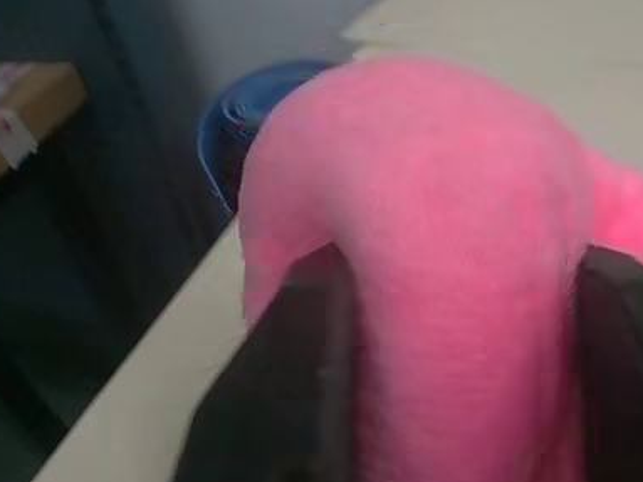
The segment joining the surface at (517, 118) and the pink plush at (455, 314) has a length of 3 centimetres.
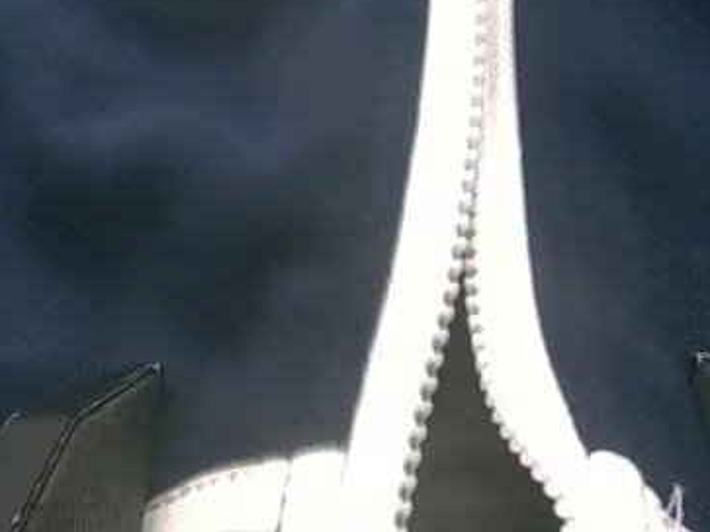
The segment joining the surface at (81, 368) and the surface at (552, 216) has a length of 7 centimetres.
